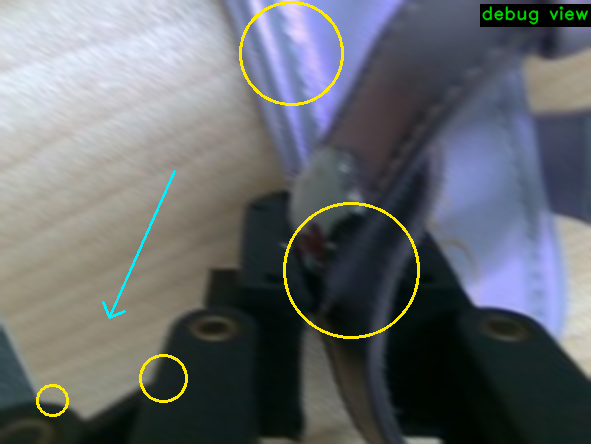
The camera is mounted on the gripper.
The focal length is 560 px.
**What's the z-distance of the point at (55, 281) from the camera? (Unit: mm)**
120 millimeters.

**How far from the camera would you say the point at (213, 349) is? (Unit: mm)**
69 millimeters.

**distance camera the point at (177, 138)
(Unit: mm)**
118 millimeters.

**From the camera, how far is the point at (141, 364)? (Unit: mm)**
126 millimeters.

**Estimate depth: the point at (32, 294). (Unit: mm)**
120 millimeters.

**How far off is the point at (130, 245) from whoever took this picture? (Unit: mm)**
121 millimeters.

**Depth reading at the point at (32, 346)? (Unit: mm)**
121 millimeters.

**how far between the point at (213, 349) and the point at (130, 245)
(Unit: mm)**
59 millimeters.

